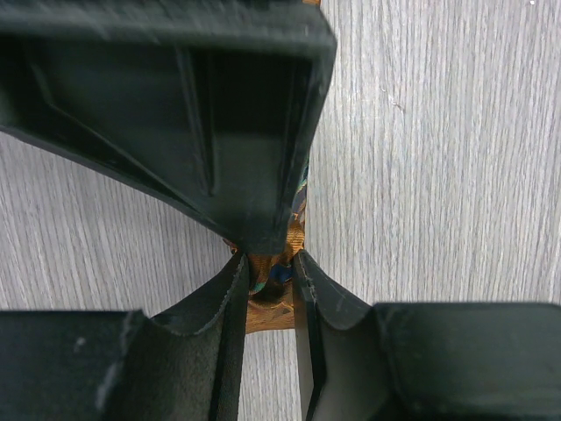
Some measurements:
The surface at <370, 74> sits 0.159 m from the camera.
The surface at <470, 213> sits 0.174 m from the camera.
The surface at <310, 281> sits 0.105 m from the camera.
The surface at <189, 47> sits 0.055 m from the camera.
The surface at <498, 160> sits 0.168 m from the camera.
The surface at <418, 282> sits 0.182 m from the camera.
